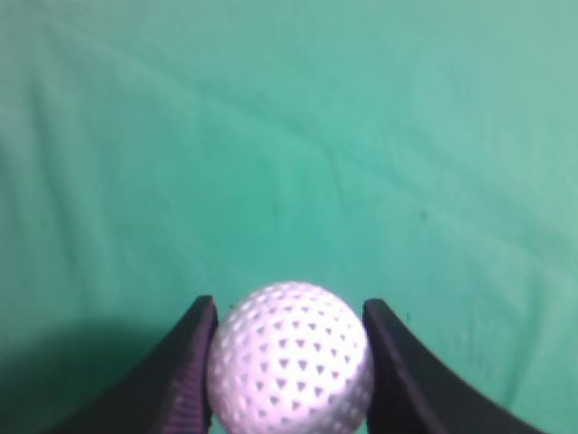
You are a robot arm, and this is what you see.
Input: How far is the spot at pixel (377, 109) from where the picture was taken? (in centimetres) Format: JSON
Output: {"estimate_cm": 23.4}
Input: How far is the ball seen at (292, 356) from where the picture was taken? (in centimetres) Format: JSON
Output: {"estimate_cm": 9.2}
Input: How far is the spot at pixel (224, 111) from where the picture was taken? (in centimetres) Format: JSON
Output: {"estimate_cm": 23.9}
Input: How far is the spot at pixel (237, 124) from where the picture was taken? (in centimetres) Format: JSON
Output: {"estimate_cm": 23.9}
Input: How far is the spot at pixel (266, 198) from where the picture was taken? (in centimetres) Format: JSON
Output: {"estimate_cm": 23.9}
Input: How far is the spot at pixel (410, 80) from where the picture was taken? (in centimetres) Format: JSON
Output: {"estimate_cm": 23.2}
